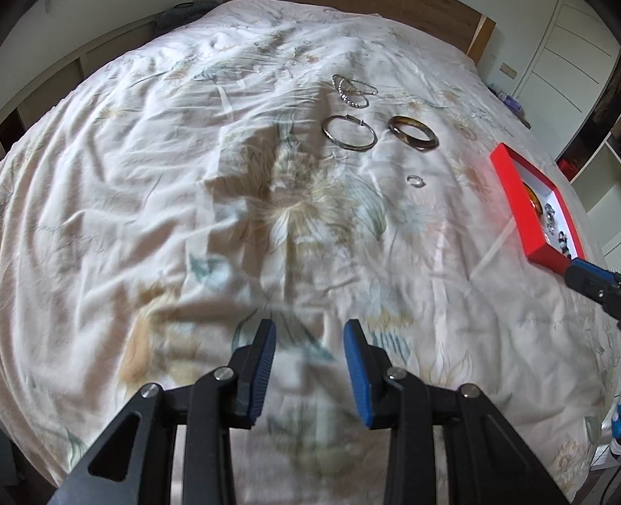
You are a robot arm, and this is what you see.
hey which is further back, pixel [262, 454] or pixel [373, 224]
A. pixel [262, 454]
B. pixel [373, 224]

B

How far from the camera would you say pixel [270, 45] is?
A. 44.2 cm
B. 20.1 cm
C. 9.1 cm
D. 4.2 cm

A

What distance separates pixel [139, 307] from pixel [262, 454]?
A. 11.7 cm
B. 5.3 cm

A

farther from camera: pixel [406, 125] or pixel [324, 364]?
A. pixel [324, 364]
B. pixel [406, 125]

B

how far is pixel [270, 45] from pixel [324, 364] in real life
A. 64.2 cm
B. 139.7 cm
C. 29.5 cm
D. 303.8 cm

A

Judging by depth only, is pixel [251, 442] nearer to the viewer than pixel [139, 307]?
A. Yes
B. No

A

